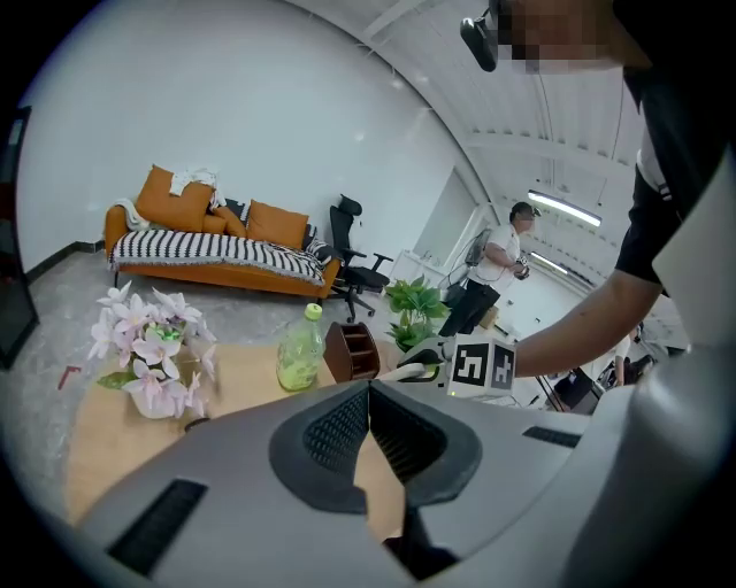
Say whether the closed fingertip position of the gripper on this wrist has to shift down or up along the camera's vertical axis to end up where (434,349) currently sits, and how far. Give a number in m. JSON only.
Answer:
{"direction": "down", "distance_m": 0.039}

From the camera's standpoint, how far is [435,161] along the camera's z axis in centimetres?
203.5

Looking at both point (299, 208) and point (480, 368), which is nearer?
point (480, 368)

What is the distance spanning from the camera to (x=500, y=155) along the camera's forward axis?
1840mm

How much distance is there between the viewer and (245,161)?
107.4cm

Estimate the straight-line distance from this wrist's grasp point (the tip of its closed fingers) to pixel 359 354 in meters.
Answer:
0.346

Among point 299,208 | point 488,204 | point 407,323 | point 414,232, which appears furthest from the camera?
point 488,204

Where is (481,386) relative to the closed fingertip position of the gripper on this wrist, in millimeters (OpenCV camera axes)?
(123, 50, 55)

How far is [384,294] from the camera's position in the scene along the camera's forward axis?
9.379 ft

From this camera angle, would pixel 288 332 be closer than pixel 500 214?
Yes

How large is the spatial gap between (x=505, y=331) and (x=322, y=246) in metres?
6.059

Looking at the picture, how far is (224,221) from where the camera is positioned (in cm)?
107.0

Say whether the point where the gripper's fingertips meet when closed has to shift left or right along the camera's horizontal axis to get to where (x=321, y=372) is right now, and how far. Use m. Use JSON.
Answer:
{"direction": "left", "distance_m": 0.130}

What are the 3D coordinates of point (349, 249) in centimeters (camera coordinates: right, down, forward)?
(-14.7, -38.9, 141.7)

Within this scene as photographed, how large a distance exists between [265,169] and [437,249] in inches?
120.83

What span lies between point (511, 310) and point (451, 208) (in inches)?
163.56

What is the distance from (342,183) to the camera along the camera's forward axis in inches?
64.25

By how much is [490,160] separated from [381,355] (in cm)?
352.5

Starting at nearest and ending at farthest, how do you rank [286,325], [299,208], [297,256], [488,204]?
[286,325] < [297,256] < [299,208] < [488,204]

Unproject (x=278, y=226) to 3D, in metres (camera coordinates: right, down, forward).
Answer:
(-0.768, -0.611, 1.374)

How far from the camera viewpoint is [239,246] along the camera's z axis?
42.31 inches

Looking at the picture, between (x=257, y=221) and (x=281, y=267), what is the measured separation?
546mm

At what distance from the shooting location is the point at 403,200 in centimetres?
214.3

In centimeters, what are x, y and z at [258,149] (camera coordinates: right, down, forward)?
(-92.2, -125.0, 107.5)

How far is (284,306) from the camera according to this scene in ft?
4.596

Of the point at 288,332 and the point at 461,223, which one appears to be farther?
the point at 461,223

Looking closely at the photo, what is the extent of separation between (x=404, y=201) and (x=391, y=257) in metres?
0.832
